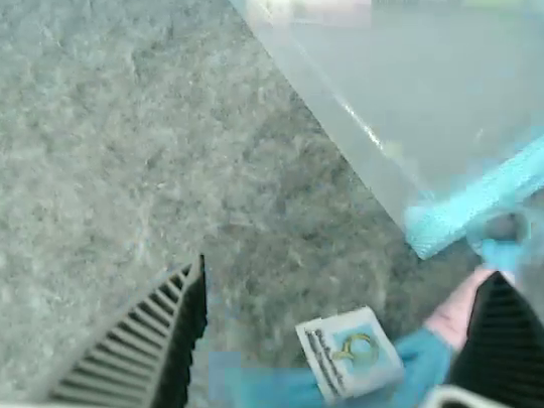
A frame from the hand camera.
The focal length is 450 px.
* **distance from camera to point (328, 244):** 16.8 centimeters.
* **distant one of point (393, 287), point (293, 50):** Point (293, 50).
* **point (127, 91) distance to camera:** 20.3 centimeters.
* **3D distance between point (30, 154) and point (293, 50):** 12.6 centimeters.
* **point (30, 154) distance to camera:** 20.2 centimeters.
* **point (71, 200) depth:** 19.2 centimeters.
